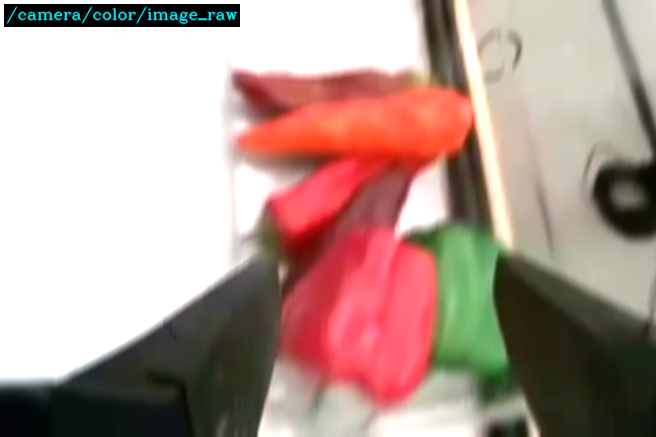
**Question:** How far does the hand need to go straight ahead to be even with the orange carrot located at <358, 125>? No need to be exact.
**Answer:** 210mm

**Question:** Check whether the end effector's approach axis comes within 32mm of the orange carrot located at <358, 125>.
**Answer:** Yes

